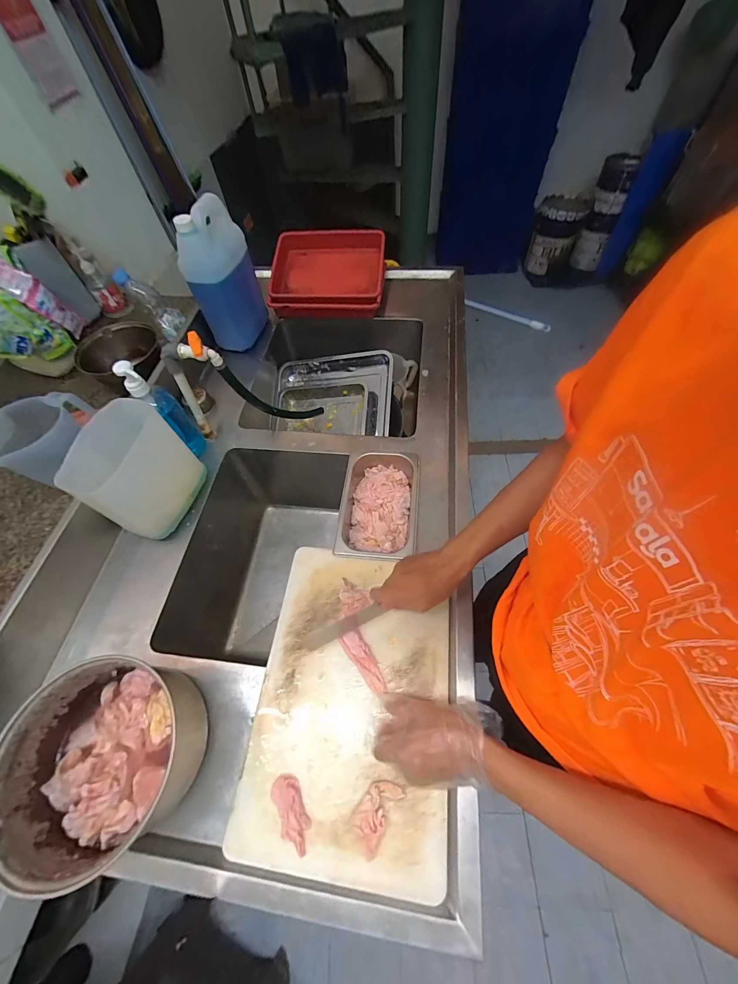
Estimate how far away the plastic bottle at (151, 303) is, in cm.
85.7
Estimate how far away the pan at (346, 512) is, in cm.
74.3
